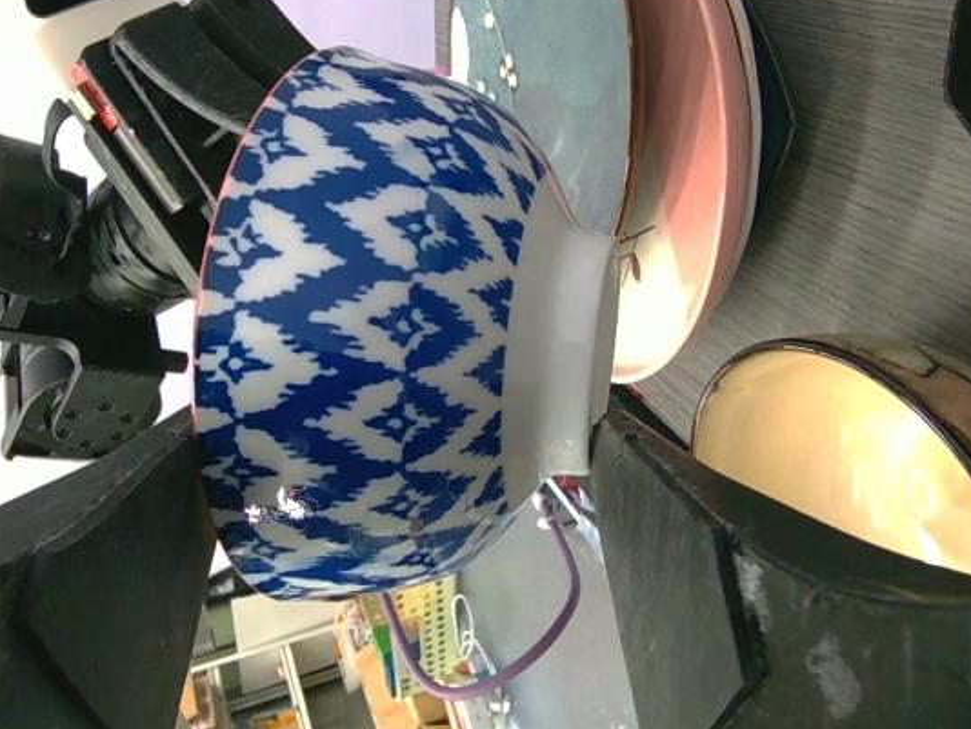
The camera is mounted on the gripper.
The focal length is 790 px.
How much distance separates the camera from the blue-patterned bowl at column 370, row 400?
12.0 cm
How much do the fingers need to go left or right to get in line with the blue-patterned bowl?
left 0.5 cm
